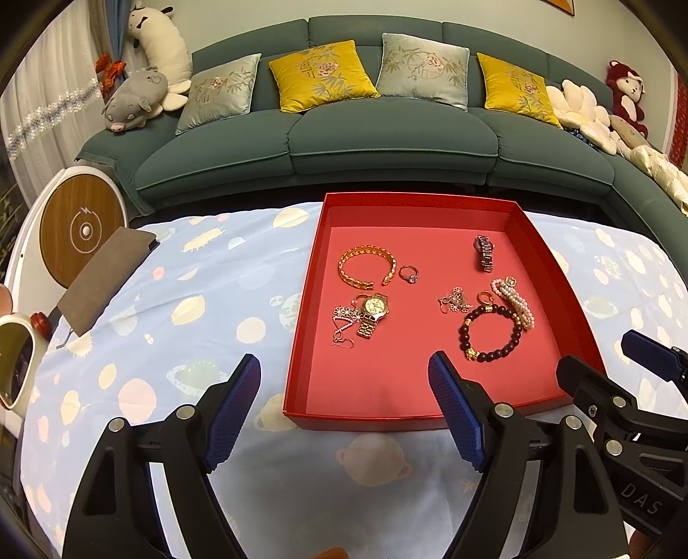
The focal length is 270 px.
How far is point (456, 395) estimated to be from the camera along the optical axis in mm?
82

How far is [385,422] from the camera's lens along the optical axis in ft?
0.472

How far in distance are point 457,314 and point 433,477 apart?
0.146 meters

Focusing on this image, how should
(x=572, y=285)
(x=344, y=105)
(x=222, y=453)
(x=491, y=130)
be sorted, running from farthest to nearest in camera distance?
(x=344, y=105) > (x=491, y=130) > (x=572, y=285) > (x=222, y=453)

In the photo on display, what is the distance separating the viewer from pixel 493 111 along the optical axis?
0.843 meters

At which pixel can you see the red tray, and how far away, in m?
[539,262], 0.229 m

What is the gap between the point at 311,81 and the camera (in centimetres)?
86.7

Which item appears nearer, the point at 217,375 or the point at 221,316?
the point at 217,375

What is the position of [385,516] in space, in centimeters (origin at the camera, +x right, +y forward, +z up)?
(2.7, 13.0, -15.4)

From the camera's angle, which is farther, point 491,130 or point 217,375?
point 491,130

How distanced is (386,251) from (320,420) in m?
0.189

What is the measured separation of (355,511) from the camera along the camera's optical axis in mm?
134

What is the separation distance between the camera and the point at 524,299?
23.5cm

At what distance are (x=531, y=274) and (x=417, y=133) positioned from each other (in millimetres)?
669

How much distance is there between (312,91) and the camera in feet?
2.879

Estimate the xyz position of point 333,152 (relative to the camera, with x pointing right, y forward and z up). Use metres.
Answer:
(-0.039, 0.759, 0.426)

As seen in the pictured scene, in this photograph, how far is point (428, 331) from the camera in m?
0.224

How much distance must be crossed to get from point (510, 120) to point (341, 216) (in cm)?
99.6
